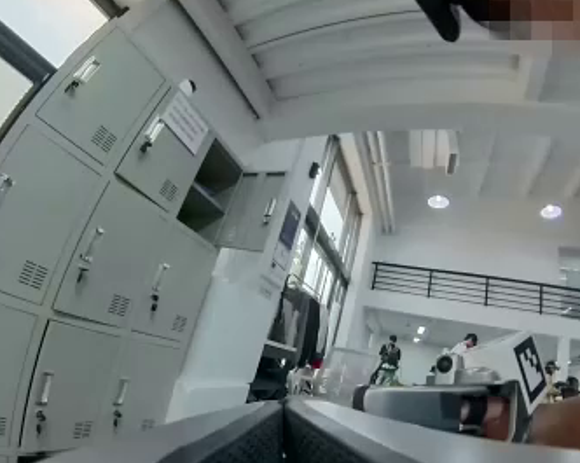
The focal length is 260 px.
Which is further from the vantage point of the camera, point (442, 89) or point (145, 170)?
point (442, 89)

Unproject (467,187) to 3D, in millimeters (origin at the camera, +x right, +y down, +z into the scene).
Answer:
(3815, -1056, 5162)

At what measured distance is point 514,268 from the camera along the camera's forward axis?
17.012 feet

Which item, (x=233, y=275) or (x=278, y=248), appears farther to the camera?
(x=278, y=248)

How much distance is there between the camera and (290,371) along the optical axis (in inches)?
80.64

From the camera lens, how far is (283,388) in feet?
6.415

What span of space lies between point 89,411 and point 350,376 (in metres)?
1.699

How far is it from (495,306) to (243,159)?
6.480m

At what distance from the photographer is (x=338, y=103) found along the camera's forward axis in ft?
6.198

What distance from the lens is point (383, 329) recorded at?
6197mm

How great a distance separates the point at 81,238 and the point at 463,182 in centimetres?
628.9

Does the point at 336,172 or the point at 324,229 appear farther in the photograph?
the point at 336,172

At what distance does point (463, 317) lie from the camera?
212.49 inches

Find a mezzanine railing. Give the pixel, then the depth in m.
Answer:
(477, 289), 5.486 m

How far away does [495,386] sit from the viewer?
144 millimetres

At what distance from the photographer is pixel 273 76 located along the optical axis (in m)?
1.997

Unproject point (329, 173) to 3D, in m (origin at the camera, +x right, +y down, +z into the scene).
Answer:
(0.634, -0.945, 4.281)

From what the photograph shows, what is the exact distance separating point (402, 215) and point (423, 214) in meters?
0.536
